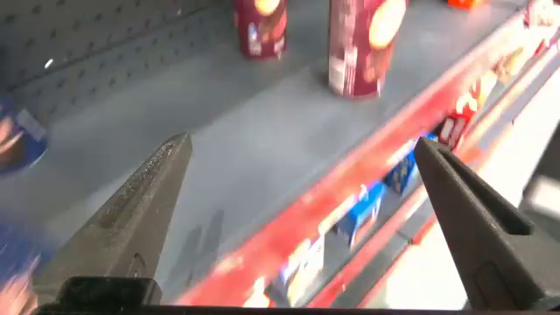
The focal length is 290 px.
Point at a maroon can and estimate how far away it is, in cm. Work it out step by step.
Position in the image: (261, 14)
Opposite edges: (237, 29), (285, 29)
Span in the image = 285 - 237 = 48 px
Real span: about 6.6 cm
Depth = focal length * real span / span in the image = 290 * 6.6 / 48 = 39.9 cm
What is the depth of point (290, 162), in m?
0.280
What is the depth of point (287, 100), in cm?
34.7
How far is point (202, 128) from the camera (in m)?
0.319
